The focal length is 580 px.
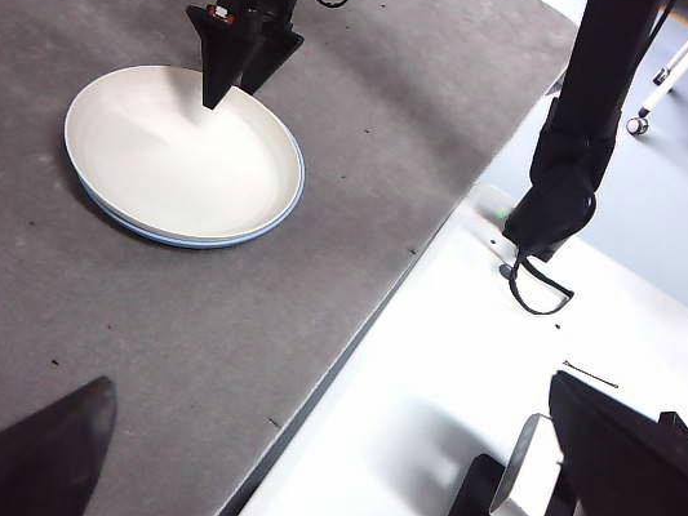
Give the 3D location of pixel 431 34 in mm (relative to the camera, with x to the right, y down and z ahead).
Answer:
(121, -309, 808)

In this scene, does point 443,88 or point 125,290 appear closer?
point 125,290

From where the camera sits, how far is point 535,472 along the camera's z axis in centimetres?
35.5

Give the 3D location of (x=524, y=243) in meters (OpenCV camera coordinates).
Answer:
(0.182, -0.015, 0.595)

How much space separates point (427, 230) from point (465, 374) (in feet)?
0.512

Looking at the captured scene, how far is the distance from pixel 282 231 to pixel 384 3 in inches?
17.54

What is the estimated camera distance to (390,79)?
0.720 meters

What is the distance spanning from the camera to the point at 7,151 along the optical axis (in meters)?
0.494

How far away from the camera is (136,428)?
402 millimetres

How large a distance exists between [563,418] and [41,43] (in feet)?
2.051

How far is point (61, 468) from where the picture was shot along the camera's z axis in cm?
10.1

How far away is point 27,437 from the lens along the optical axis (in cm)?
9.5

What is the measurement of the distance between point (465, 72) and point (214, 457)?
1.935ft

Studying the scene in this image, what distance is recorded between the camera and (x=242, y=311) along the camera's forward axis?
0.477 m

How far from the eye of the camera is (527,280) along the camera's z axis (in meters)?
0.591

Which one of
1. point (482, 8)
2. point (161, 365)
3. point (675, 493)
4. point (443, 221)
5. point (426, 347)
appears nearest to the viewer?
point (675, 493)

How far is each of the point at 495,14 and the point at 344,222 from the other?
1.701ft

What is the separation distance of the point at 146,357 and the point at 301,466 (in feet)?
0.452

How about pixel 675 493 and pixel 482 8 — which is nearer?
pixel 675 493

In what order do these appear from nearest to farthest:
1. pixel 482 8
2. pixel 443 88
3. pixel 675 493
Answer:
pixel 675 493
pixel 443 88
pixel 482 8

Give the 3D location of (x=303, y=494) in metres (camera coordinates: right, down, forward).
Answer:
(-0.028, 0.165, 0.412)

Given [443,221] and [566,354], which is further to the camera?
[443,221]

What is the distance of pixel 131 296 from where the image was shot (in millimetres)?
455
